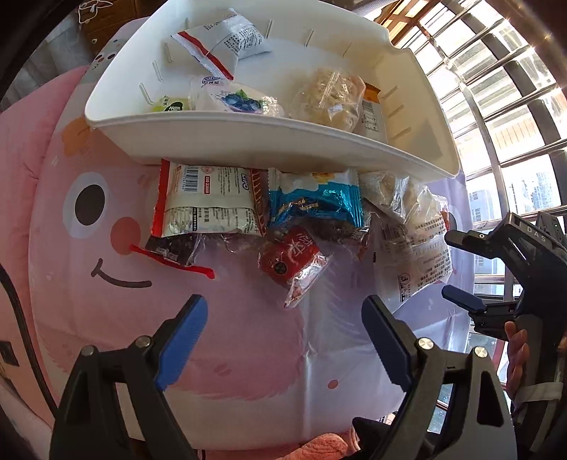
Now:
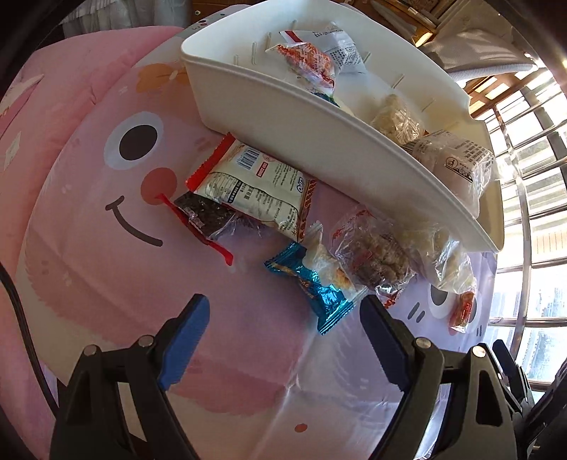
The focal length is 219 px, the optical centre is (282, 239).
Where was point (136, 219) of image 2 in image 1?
[121, 273]
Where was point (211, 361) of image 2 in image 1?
[234, 360]
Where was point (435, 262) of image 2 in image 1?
[391, 206]
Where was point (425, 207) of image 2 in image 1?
[364, 161]
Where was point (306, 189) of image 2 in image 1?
[251, 182]
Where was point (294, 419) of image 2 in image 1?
[323, 379]
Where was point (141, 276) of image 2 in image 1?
[148, 317]
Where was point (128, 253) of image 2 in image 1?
[128, 304]
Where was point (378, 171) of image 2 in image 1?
[307, 148]
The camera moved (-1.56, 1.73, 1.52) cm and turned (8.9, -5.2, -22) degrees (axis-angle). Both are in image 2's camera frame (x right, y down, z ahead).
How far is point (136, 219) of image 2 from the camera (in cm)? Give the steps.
In image 1: (121, 273)
Lens distortion: too large to triangulate
Depth ≈ 14.9 cm
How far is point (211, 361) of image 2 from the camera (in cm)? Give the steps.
In image 1: (234, 360)
Lens distortion: too large to triangulate
Depth ≈ 14.5 cm
